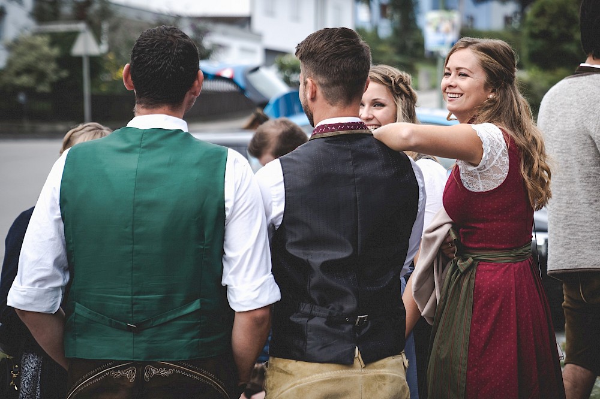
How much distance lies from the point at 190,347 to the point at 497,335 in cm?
123

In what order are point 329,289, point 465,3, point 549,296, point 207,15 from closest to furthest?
point 329,289, point 549,296, point 207,15, point 465,3

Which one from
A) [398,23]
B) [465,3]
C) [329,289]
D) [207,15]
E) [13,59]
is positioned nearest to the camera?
[329,289]

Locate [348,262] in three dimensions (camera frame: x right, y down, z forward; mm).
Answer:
(164, 213, 2066)

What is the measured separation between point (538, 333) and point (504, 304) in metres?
0.21

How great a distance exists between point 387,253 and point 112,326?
97cm

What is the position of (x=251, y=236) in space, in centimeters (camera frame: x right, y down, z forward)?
(-16, 12, 203)

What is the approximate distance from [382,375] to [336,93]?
1.01 metres

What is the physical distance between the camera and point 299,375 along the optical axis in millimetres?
2064

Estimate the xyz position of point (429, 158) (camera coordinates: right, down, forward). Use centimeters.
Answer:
(67, -21, 314)

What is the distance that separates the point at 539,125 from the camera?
3230 millimetres

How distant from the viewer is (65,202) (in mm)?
2006

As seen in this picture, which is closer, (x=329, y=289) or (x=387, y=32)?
(x=329, y=289)

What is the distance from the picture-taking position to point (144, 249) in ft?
6.49

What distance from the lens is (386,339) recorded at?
214 cm

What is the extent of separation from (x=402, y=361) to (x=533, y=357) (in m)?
0.61

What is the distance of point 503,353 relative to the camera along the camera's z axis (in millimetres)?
2410

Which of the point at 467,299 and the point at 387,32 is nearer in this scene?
the point at 467,299

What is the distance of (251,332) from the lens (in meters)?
2.10

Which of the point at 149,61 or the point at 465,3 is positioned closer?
the point at 149,61

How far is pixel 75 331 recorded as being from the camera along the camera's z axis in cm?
204

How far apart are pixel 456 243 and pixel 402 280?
24.4 inches

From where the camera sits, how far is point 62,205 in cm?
201
